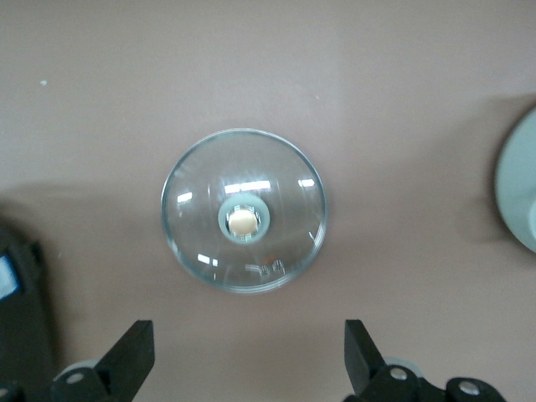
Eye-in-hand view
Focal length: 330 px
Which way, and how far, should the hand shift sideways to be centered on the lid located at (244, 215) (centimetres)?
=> Left 2.3 centimetres.
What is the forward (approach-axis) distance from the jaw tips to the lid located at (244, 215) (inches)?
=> 10.1 inches.
